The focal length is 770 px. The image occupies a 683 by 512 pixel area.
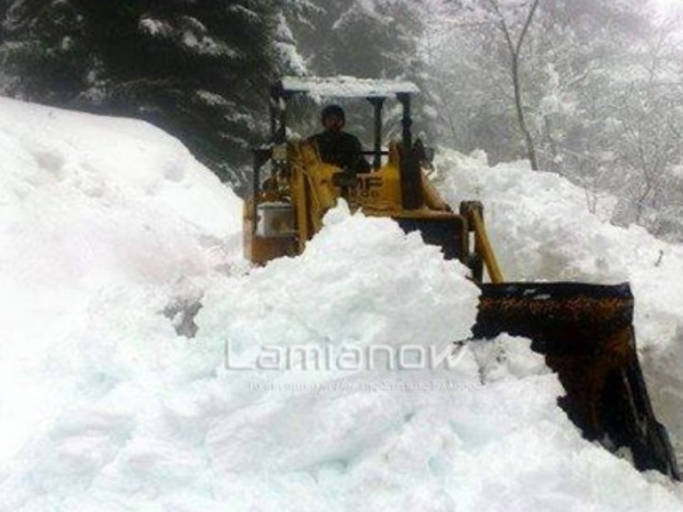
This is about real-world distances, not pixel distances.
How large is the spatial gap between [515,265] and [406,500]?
5.49 metres

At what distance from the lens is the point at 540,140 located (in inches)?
1084

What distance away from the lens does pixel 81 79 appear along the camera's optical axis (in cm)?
1115

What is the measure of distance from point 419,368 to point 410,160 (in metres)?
2.60

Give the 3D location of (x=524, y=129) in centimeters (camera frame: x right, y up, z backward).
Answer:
(390, 270, -1649)

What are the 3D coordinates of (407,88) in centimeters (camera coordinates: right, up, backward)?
(62, 155, -717)

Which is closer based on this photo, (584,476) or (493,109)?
(584,476)

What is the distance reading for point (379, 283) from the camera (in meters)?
4.13

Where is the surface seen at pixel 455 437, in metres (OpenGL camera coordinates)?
(0.56, -0.90, -3.81)

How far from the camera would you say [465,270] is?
4.69 meters

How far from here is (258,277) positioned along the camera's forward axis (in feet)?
14.6

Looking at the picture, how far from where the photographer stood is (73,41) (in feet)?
35.0

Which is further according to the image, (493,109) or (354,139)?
(493,109)

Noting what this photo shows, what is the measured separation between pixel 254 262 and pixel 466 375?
3241mm

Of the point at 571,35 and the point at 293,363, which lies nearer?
the point at 293,363

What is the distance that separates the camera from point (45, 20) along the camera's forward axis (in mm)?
10658

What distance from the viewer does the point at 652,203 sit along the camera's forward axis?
22.5 meters

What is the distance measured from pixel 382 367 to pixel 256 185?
3.78 meters

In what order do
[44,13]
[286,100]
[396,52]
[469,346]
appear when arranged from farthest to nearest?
[396,52] > [44,13] > [286,100] > [469,346]

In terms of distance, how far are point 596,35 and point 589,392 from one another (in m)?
25.8

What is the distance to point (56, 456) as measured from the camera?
3485 millimetres

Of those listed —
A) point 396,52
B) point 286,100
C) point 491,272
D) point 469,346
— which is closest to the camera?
point 469,346

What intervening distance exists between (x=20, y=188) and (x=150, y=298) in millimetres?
1803
